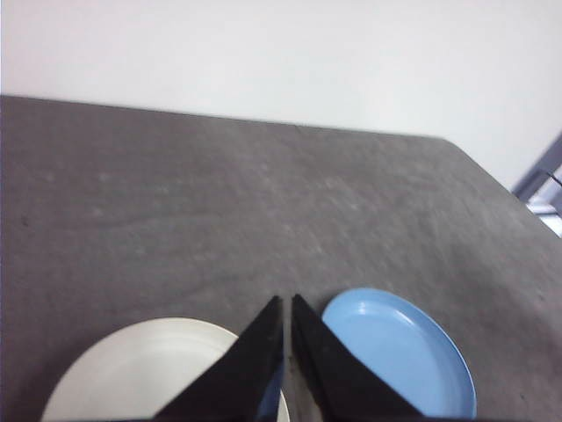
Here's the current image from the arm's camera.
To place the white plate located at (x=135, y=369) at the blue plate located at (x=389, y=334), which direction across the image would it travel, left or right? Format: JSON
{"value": "right"}

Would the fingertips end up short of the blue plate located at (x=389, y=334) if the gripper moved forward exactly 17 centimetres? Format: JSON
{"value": true}

